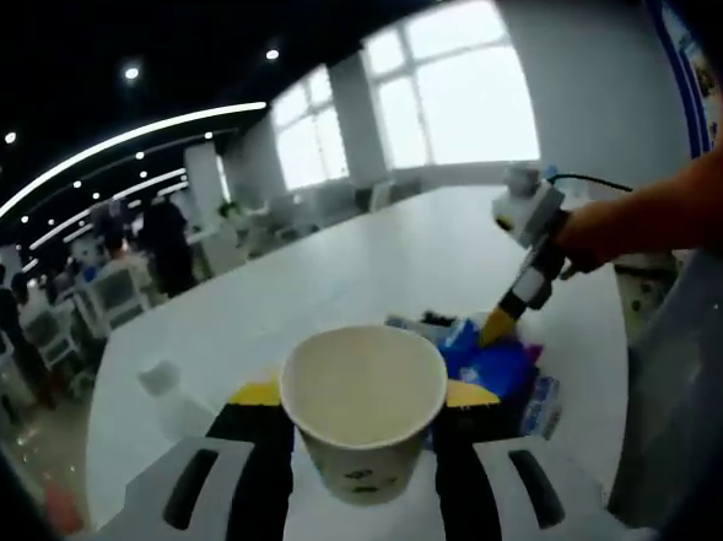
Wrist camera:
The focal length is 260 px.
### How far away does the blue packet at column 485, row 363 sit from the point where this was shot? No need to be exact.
Approximately 0.21 meters.

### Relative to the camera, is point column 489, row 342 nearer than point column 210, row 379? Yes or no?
Yes.

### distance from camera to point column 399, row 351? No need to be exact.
Approximately 0.11 meters.

